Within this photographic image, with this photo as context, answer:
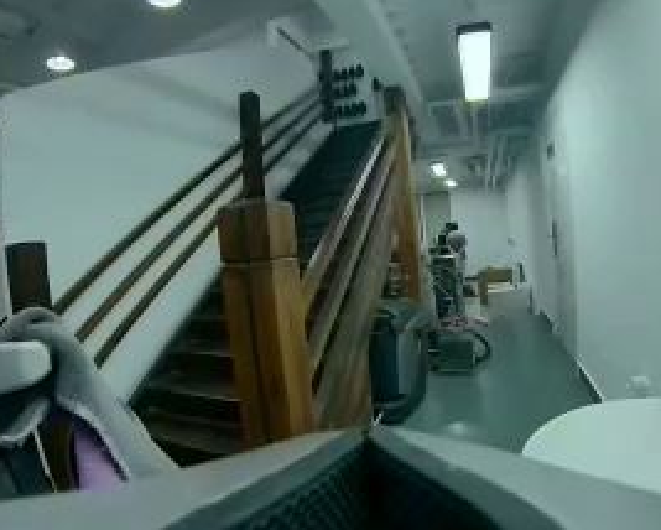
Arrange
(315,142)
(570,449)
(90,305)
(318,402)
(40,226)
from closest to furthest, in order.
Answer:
(570,449), (318,402), (40,226), (90,305), (315,142)

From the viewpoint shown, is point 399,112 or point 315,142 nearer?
point 399,112

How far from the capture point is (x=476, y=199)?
17.731 feet

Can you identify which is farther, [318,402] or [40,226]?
[40,226]

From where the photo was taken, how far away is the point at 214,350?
2.152 meters

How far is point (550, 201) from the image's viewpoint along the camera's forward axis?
3044 mm

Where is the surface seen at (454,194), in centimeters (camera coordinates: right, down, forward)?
(191.4, -109.7, 552.0)

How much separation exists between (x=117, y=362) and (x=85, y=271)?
546 mm

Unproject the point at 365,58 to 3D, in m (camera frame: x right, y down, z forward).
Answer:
(0.215, -1.401, 2.314)

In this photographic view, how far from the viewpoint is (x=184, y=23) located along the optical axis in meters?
4.976

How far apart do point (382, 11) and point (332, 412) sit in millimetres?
2211

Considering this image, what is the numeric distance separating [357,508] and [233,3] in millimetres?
6276

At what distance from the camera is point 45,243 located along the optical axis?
1.708 metres

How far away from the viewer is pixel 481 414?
2154 millimetres

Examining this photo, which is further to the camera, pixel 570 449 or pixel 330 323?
pixel 330 323

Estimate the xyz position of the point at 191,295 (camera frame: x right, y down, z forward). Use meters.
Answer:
(-0.982, 0.222, 2.596)

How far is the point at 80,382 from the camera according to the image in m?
0.210

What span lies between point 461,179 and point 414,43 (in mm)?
3338

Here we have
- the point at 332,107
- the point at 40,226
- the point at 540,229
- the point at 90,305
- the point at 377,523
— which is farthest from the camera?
the point at 332,107

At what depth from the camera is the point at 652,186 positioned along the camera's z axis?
1.119 m

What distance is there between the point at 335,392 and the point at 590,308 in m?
1.745

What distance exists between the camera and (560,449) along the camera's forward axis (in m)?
0.588

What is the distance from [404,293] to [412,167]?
97.7 centimetres
